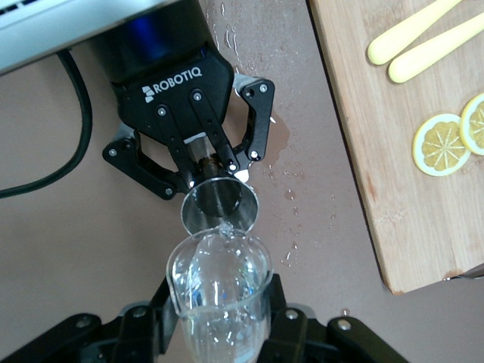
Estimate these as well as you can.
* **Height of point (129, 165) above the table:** 0.11 m.
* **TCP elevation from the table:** 0.14 m.
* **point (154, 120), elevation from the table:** 0.12 m.
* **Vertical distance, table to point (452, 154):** 0.02 m.
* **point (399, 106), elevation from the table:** 0.02 m.
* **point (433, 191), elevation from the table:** 0.02 m.
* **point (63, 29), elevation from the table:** 0.19 m.
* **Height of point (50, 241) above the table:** 0.00 m.
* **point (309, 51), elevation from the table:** 0.00 m.
